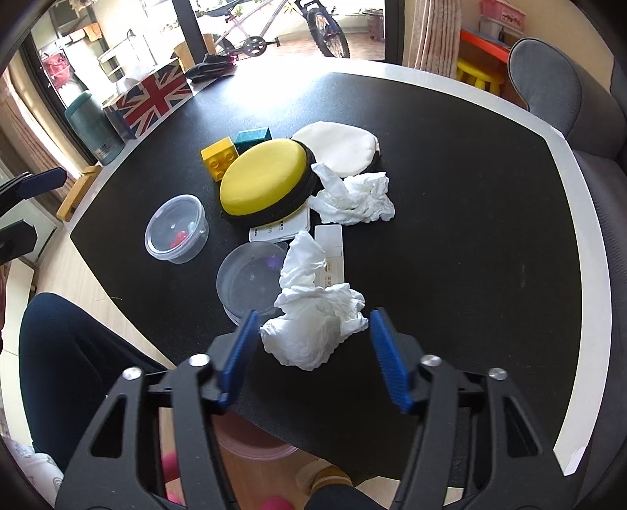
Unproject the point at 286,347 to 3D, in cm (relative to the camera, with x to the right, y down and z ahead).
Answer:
(-1.3, 4.7, 11.5)

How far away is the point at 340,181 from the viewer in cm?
14.8

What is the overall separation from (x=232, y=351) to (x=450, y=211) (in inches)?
7.18

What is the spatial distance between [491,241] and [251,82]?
17.19 inches

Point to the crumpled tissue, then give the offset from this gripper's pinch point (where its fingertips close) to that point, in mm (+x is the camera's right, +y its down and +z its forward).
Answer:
(314, 330), offset (-1, 1, -14)

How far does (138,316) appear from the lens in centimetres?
16.3

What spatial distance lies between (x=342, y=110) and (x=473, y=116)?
0.184 meters

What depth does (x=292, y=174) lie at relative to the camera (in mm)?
149

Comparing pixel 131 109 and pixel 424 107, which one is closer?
pixel 424 107

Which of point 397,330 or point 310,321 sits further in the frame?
point 397,330

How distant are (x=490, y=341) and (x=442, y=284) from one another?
0.180 feet

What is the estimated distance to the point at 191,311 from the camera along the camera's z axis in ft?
0.526

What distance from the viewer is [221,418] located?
365 mm

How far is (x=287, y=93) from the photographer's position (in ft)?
0.974

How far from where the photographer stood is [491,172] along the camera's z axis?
18.6 cm

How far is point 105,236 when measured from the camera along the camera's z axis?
217 mm

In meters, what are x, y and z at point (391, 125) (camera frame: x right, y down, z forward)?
(0.087, -0.143, 0.230)

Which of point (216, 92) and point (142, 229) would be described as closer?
point (142, 229)
